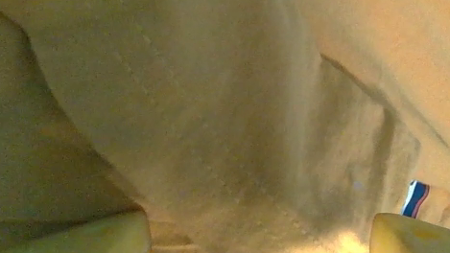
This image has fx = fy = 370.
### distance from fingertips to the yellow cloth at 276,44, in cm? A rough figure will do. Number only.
5

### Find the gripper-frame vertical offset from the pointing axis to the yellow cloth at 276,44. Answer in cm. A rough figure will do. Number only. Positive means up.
4

